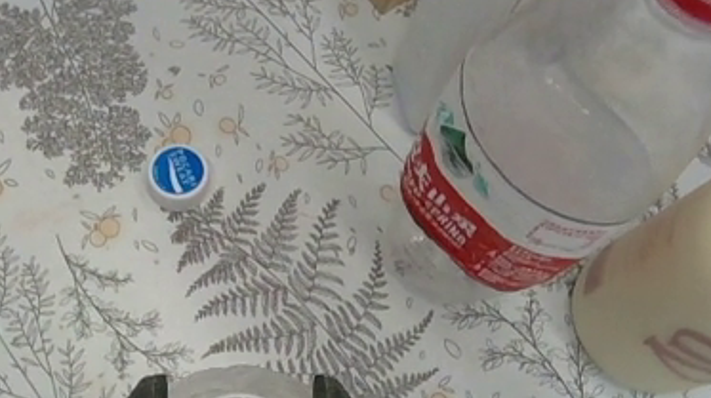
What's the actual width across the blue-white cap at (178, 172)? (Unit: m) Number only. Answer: 0.028
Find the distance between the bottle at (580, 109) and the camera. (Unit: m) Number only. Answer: 0.205
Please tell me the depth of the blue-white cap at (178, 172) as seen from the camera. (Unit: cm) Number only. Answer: 35.7
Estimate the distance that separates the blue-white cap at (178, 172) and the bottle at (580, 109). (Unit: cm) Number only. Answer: 19.7
